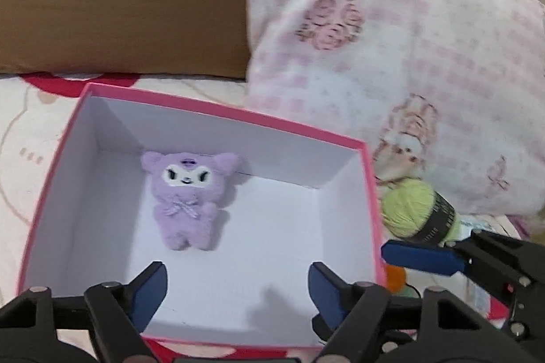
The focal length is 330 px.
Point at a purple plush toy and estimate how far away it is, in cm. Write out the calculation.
Position in the image: (187, 183)
Edges: (189, 243), (191, 153)
Span in the image = sqrt((191 - 189)^2 + (243 - 153)^2) = 90 px
Physical span: about 9.5 cm
Depth = focal length * physical span / span in the image = 330 * 9.5 / 90 = 34.8 cm
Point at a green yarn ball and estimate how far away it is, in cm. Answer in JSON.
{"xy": [406, 206], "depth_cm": 37.1}
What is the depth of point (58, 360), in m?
0.056
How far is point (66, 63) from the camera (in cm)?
36.9
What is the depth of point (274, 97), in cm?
35.3
